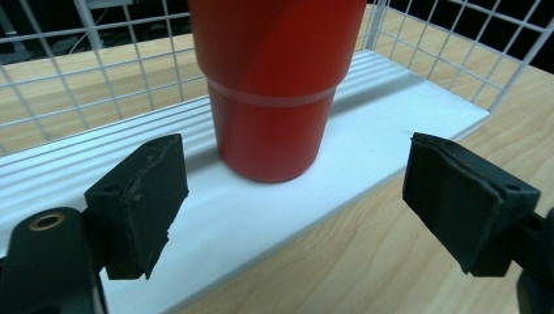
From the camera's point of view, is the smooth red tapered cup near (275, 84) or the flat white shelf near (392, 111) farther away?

The flat white shelf

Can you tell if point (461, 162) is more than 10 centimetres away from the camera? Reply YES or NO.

NO

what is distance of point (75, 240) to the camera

5.8 centimetres

